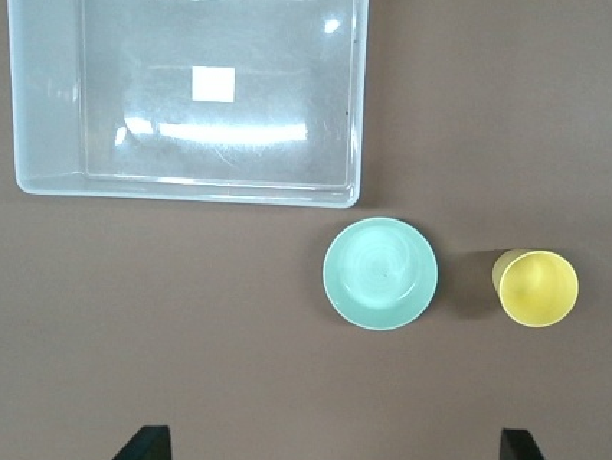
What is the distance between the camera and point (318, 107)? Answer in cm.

60.7 centimeters

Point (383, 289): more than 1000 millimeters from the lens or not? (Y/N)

N

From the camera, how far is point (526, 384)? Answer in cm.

61.3 centimeters

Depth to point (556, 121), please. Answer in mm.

579 millimeters

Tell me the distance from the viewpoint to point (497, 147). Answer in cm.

59.0 centimeters

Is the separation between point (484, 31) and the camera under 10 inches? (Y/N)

N

